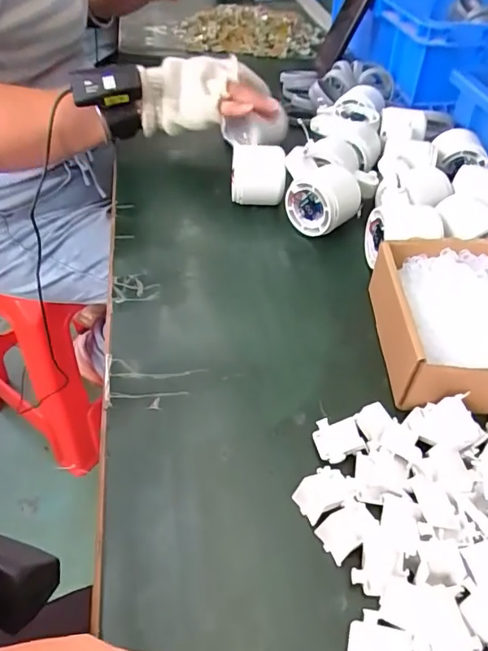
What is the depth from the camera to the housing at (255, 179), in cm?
52.1
